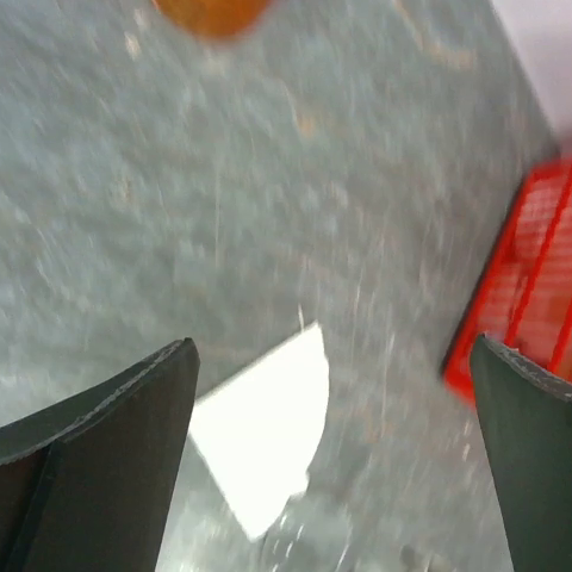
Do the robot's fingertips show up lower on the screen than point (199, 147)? Yes.
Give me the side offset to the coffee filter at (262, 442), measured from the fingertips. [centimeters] Probably 5.4 centimeters to the left.
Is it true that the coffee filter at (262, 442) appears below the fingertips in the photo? Yes.
